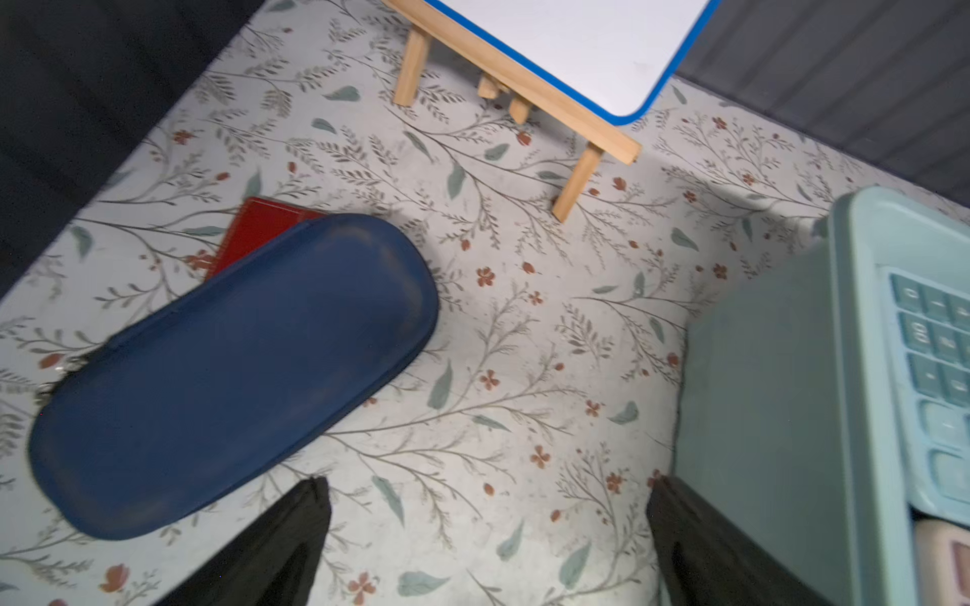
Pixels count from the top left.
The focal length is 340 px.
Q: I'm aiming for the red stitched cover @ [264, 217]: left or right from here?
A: left
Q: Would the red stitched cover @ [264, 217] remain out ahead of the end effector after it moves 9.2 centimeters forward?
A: Yes.
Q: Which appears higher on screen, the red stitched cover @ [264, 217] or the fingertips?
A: The red stitched cover @ [264, 217].
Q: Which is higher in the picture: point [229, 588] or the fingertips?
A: The fingertips.
